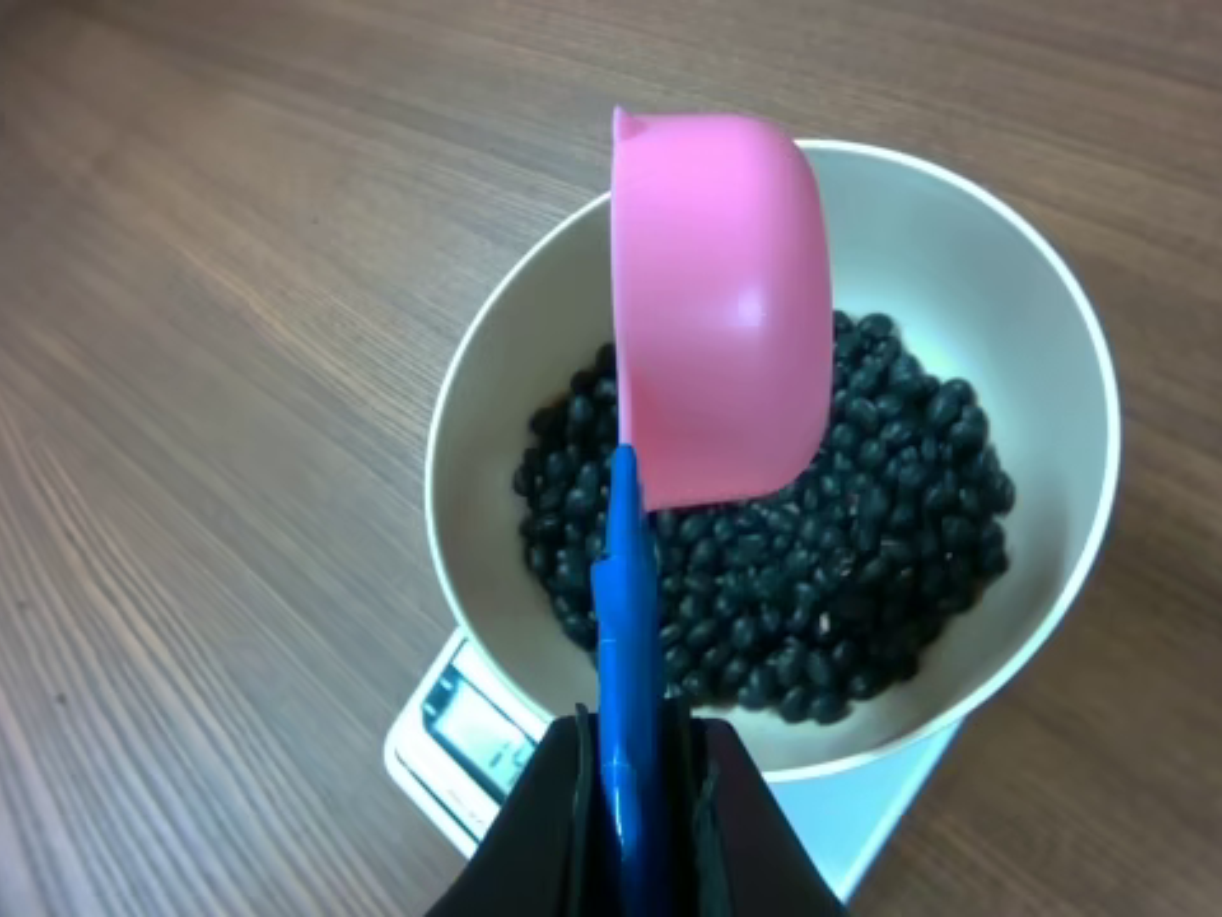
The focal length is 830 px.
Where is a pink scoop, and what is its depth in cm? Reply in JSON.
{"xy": [721, 271], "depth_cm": 12.3}
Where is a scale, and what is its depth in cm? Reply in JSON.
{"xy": [462, 739], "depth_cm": 28.1}
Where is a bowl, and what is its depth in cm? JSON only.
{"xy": [943, 263], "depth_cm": 22.4}
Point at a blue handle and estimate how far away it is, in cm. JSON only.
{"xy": [625, 574], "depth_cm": 9.0}
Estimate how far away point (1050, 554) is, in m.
0.188
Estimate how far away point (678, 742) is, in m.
0.086
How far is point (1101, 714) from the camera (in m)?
0.240
